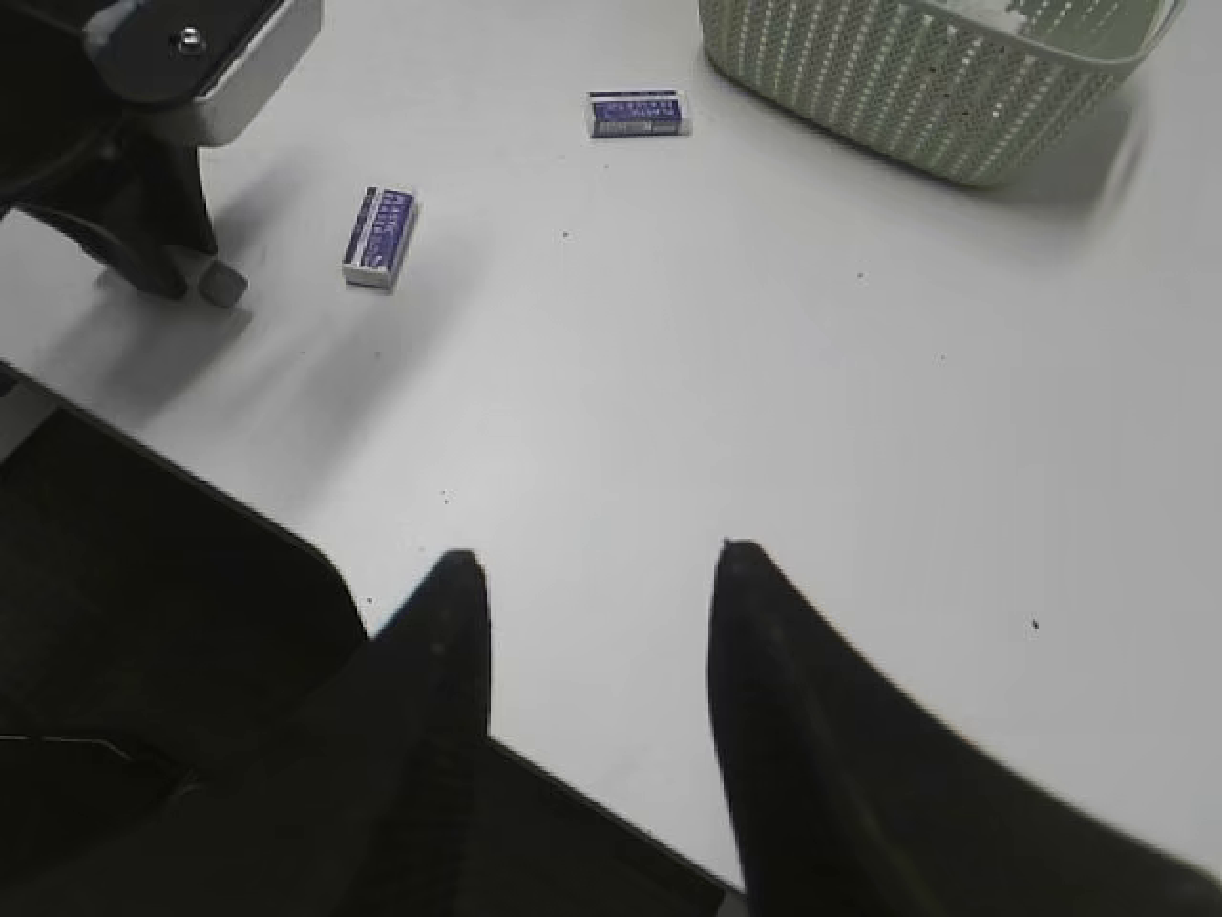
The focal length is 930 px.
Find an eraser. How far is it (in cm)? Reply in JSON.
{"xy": [388, 214], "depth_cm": 38.9}
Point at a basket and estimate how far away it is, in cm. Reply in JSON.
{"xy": [930, 86], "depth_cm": 40.1}
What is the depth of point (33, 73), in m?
0.24
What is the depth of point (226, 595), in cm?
98.8
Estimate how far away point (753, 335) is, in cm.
39.2
